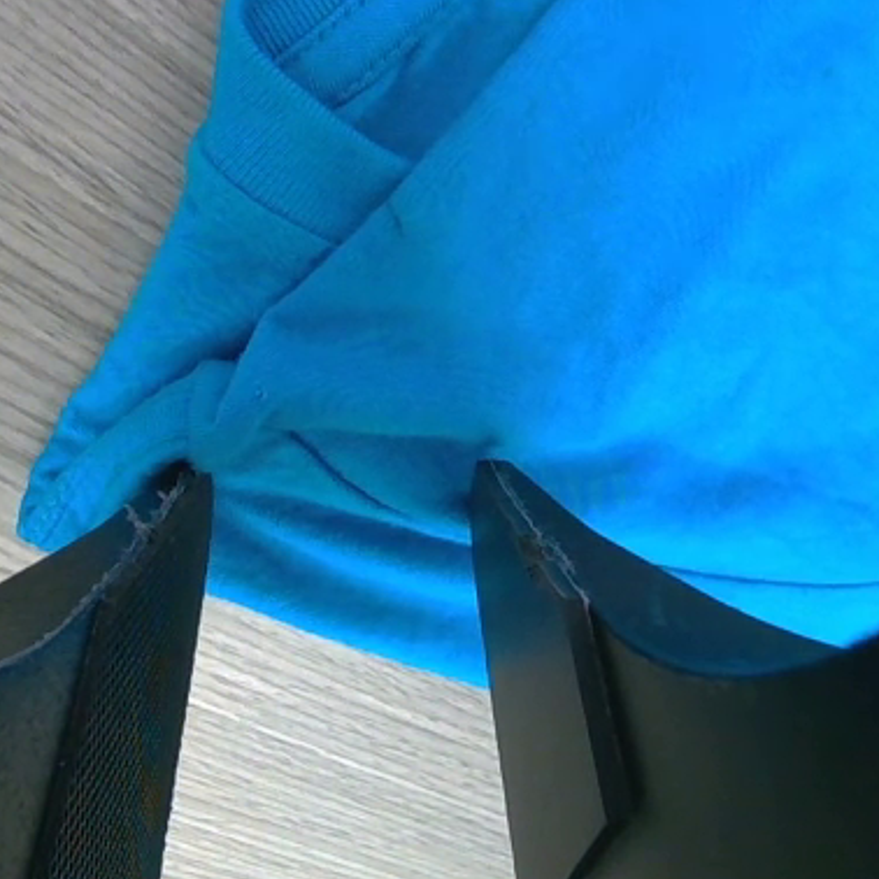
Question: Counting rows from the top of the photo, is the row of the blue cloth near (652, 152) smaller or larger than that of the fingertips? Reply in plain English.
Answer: The row number is smaller for the blue cloth near (652, 152).

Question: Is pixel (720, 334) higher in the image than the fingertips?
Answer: Yes.

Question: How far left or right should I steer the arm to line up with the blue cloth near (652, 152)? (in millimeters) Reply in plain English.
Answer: Seen from the wrist camera, the blue cloth near (652, 152) is offset from the fingertips by 46 millimeters right.

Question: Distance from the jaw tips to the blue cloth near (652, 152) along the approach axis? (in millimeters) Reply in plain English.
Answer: The approach depth from the fingertips to the blue cloth near (652, 152) is about 30 millimeters.

